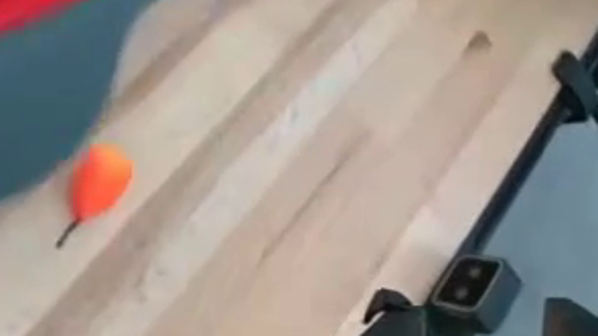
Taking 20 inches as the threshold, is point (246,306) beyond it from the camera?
No
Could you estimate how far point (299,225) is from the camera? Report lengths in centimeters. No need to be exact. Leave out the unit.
41
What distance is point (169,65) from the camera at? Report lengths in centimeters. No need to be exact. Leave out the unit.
38
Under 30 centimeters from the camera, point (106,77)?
Yes
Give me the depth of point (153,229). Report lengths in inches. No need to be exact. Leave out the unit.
15
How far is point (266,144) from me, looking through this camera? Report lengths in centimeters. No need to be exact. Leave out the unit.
41
